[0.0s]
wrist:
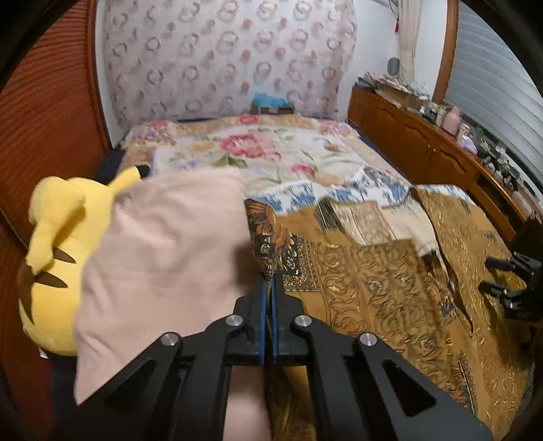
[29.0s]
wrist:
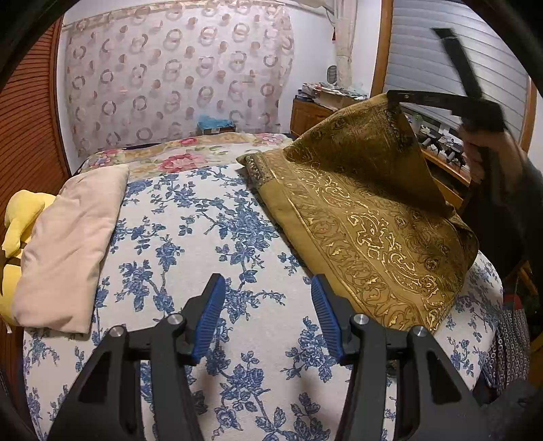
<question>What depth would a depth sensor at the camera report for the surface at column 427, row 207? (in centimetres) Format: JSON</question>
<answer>{"value_cm": 25.9}</answer>
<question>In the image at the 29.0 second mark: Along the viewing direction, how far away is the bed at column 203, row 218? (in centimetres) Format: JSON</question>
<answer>{"value_cm": 25.1}</answer>
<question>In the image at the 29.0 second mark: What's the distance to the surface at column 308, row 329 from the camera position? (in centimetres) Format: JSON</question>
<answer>{"value_cm": 15.6}</answer>
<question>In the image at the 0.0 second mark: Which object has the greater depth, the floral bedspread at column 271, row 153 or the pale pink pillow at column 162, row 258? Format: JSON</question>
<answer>{"value": "floral bedspread"}</answer>
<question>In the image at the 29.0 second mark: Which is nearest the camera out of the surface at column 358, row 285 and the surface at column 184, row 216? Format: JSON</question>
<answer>{"value": "surface at column 358, row 285"}</answer>
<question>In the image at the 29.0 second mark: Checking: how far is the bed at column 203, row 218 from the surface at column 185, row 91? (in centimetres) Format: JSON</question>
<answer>{"value_cm": 188.1}</answer>
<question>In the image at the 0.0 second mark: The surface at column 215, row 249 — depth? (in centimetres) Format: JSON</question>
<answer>{"value_cm": 15.2}</answer>
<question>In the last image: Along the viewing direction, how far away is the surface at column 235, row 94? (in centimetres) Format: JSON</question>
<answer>{"value_cm": 171.8}</answer>
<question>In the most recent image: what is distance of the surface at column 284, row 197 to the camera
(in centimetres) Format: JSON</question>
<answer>{"value_cm": 25.5}</answer>
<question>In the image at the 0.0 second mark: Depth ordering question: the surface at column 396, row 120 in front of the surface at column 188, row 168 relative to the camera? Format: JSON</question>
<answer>{"value": false}</answer>
